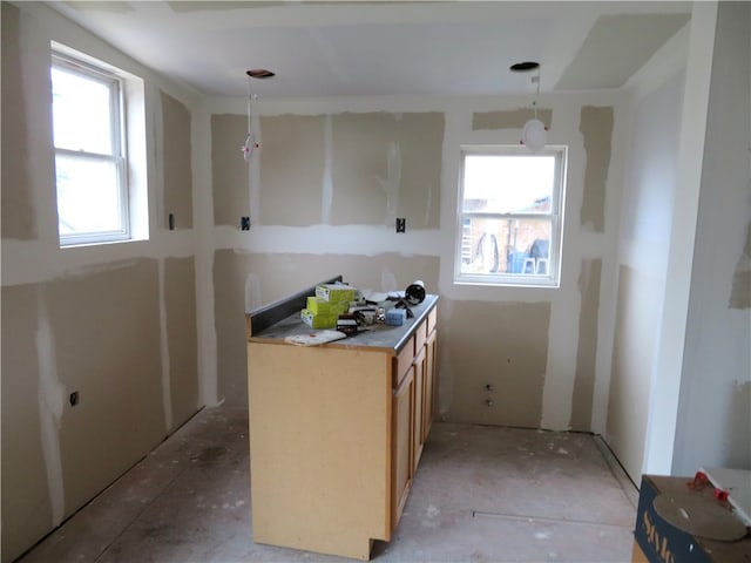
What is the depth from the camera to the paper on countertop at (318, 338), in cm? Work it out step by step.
Edge pixels: (287, 343), (345, 334)
Actual size parallel to the image plane ≈ 24.9 cm
Size in the image = √((345 - 287)² + (343 - 334)²) = 59 px
Focal length ≈ 480 px
Depth = focal length · actual size / size in the image = 480 · 24.9 / 59 = 202.6 cm
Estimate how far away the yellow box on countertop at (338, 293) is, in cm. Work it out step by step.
Edge pixels: (315, 292), (357, 292)
Actual size parallel to the image plane ≈ 21.0 cm
Size in the image = 357 - 315 = 42 px
Depth = focal length · actual size / size in the image = 480 · 21.0 / 42 = 240.0 cm
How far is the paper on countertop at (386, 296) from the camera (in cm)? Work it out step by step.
Edge pixels: (362, 296), (404, 297)
Actual size parallel to the image plane ≈ 26.5 cm
Size in the image = √((404 - 362)² + (297 - 296)²) = 42 px
Depth = focal length · actual size / size in the image = 480 · 26.5 / 42 = 302.9 cm
